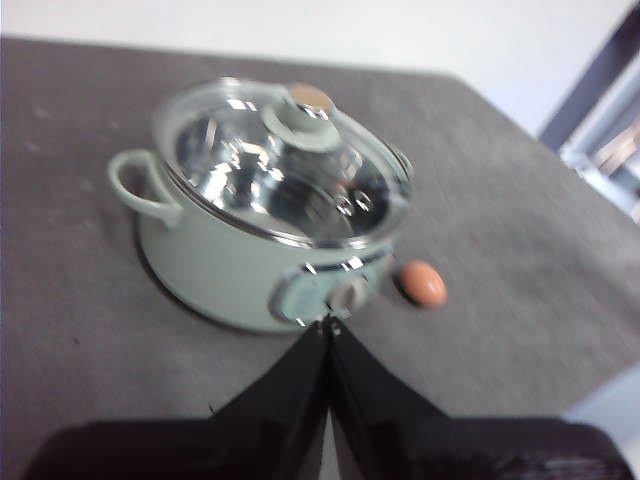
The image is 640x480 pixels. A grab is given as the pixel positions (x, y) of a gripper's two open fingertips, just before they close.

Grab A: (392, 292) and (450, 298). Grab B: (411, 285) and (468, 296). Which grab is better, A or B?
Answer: A

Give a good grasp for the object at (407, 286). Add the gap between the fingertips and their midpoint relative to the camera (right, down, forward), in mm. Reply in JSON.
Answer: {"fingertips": [[390, 275], [449, 298]], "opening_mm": 77, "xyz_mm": [111, 56, 545]}

